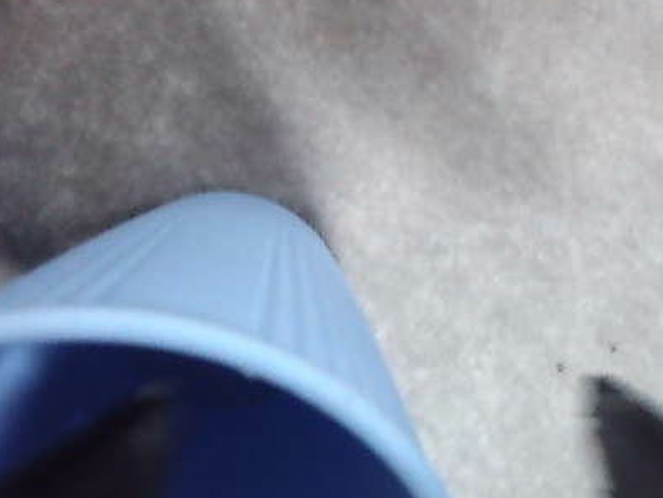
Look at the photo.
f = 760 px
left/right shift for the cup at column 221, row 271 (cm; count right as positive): -2.1
